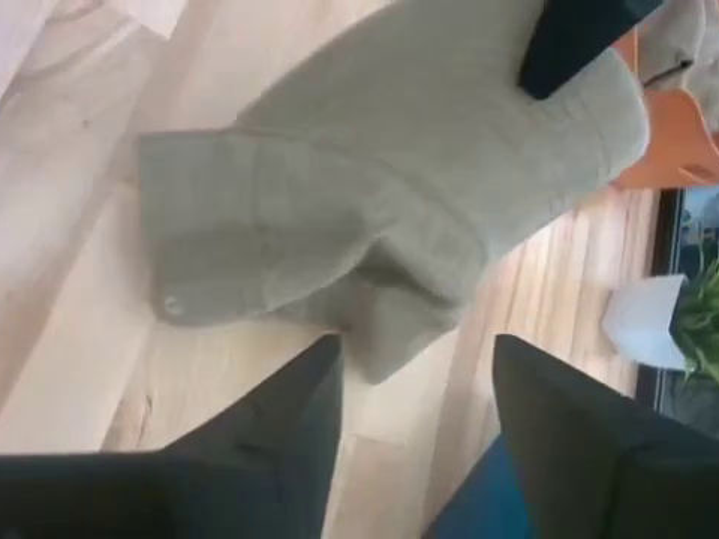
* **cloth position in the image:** (x=396, y=178)
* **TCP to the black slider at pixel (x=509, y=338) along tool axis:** Not found.
